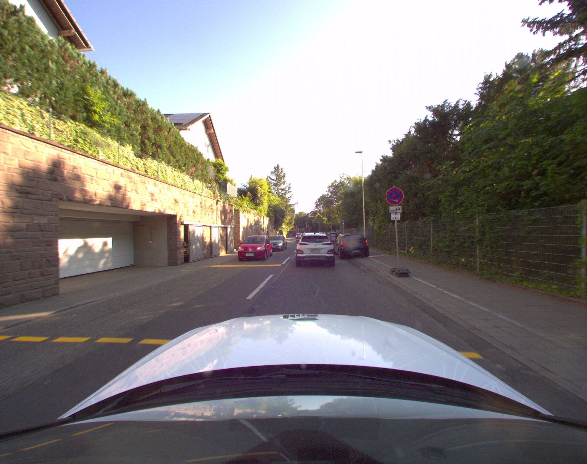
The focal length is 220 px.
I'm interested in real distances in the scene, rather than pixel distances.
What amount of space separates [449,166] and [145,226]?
1371 centimetres

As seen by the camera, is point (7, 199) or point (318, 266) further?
point (318, 266)

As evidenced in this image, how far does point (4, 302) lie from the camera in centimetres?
468

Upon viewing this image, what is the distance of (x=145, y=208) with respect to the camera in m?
8.81

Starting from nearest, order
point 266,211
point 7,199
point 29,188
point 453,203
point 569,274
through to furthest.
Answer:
point 569,274
point 7,199
point 29,188
point 453,203
point 266,211

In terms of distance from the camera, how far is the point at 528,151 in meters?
5.15

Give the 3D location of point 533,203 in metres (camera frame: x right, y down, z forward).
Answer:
(5.47, -0.63, 5.09)

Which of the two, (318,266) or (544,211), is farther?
(318,266)

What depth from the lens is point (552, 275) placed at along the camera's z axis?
201 inches

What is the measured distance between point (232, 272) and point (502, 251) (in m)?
8.68

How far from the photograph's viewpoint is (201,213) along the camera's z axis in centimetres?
1319

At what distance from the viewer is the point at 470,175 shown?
7.67 metres

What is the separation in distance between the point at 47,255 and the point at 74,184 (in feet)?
6.58

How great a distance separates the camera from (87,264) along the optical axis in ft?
29.1

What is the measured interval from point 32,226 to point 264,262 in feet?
26.0

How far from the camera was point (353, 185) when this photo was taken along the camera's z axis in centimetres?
2839

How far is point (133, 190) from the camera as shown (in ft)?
26.8

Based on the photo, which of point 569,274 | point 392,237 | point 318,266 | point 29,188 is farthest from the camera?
point 392,237

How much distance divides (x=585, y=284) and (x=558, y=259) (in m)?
0.65

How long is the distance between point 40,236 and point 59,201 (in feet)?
3.28

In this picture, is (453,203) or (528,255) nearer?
(528,255)

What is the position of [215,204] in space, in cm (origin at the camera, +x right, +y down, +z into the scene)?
(-566, -175, 1520)

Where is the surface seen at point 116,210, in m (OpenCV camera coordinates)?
(-6.98, -0.77, 8.46)
